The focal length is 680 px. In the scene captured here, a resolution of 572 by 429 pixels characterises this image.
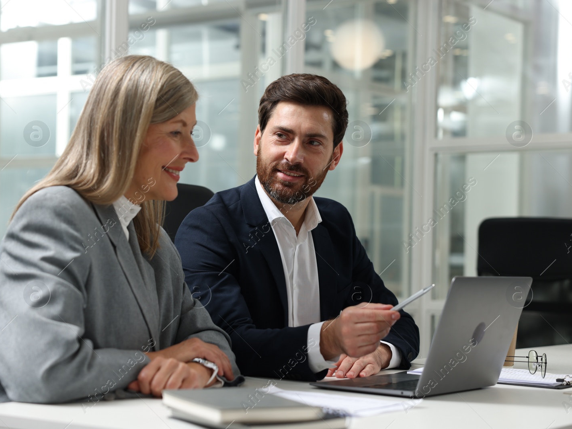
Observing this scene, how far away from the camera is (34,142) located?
2.81 metres

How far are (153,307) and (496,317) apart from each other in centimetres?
73

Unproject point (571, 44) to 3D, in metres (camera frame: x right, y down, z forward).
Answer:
(1.72, -1.03, 4.10)

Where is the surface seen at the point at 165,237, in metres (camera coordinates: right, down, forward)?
(-0.29, 0.06, 1.62)

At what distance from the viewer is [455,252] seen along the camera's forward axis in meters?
4.58

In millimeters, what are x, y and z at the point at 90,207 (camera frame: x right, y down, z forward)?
(-384, -14, 1322)

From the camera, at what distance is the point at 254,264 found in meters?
1.89

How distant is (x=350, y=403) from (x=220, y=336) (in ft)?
1.36

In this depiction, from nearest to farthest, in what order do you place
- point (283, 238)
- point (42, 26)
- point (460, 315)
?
point (460, 315) < point (283, 238) < point (42, 26)

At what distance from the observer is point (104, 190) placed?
132cm

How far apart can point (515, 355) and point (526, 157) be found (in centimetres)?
258

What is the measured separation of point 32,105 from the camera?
2789 mm

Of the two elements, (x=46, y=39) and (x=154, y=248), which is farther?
(x=46, y=39)

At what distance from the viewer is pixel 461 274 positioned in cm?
452

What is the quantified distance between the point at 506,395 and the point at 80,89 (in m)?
2.23

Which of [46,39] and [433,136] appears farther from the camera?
[433,136]

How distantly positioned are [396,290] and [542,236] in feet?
5.39

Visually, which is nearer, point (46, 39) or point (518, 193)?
point (46, 39)

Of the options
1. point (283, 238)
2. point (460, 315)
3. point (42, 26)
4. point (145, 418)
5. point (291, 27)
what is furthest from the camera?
point (291, 27)

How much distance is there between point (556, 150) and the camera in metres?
4.13

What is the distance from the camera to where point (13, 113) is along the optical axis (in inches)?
107

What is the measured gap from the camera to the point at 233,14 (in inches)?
148

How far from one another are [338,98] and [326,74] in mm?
2178
